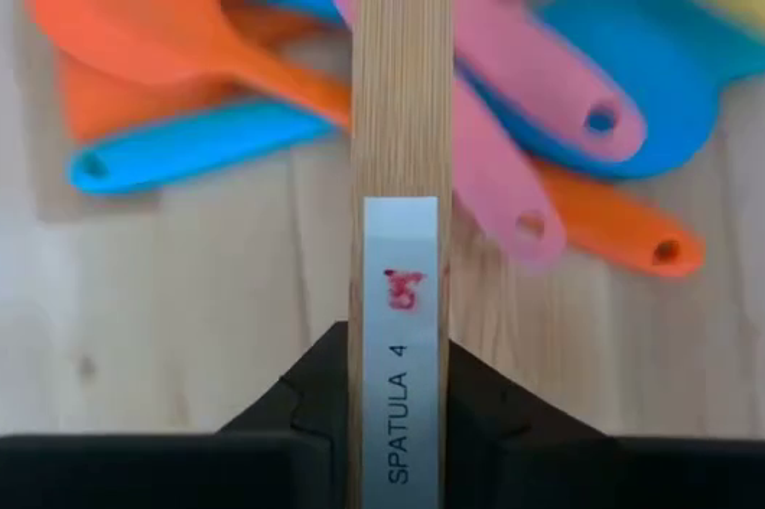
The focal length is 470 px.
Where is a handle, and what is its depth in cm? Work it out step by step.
Location: (524, 59)
Edges: (519, 108), (571, 46)
Apparent size = √((571 - 519)² + (108 - 46)²) = 81 px
Physical size ≈ 1.8 cm
Depth = focal length × physical size / apparent size = 470 × 1.8 / 81 = 10.4 cm
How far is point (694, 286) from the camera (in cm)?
12.8
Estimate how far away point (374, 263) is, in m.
0.073
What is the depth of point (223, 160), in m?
0.141
